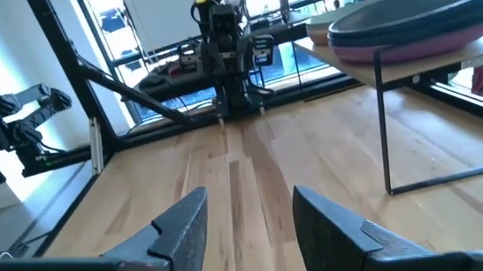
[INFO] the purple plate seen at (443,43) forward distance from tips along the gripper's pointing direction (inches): 9
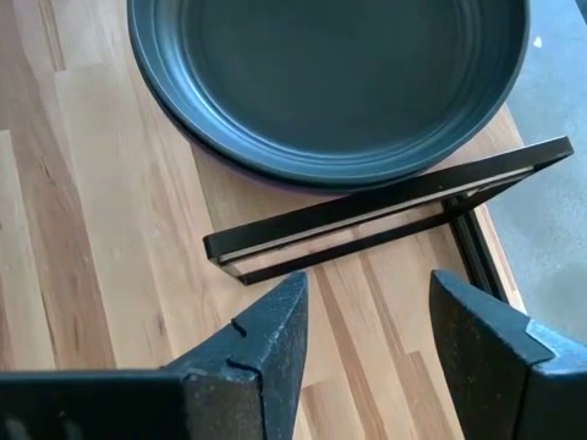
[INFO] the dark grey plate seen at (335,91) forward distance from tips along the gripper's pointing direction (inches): 5
